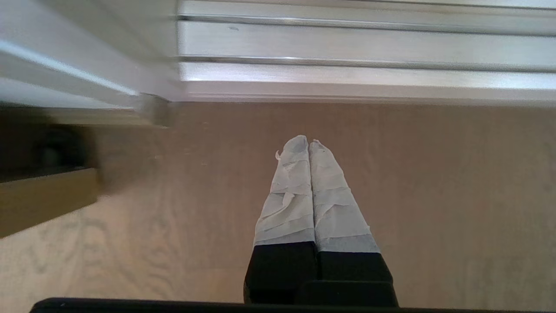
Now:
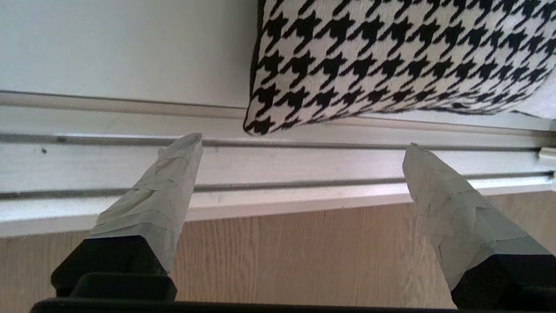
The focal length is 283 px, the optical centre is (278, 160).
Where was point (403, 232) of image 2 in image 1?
[544, 160]
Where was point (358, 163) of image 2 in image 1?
[480, 49]
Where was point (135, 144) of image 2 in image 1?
[287, 25]
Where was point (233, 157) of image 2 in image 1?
[361, 37]
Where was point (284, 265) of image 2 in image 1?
[404, 176]
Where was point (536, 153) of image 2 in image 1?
out of view
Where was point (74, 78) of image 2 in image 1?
out of view
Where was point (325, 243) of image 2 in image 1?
[448, 159]
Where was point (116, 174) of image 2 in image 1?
[275, 47]
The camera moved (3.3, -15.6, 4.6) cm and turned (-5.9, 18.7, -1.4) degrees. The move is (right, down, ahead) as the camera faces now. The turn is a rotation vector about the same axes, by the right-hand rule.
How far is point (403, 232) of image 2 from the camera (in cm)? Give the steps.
Same point in image 1: (544, 160)
Lens distortion: small
With the camera's turn undone = (544, 160) rotated by (5.9, -18.7, 1.4) degrees = (408, 138)
Parallax in y = 138 - 232 = -94 px
Pixels from centre = 138 - 160 = -22 px
Depth = (focal length × move down - pixels from centre × move ahead) / parallax = (283 × (-15.6) - (-22) × 4.6) / (-94) = (-4414.8 - (-101.2)) / (-94) = -4313.6 / (-94) = 45.9 cm
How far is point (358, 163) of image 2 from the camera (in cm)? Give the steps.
Same point in image 1: (480, 49)
Lens distortion: small
With the camera's turn undone = (480, 49) rotated by (5.9, -18.7, 1.4) degrees = (371, 38)
Parallax in y = 38 - 163 = -125 px
Pixels from centre = 38 - 160 = -122 px
Depth = (focal length × move down - pixels from centre × move ahead) / parallax = (283 × (-15.6) - (-122) × 4.6) / (-125) = (-4414.8 - (-561.2)) / (-125) = -3853.6 / (-125) = 30.8 cm
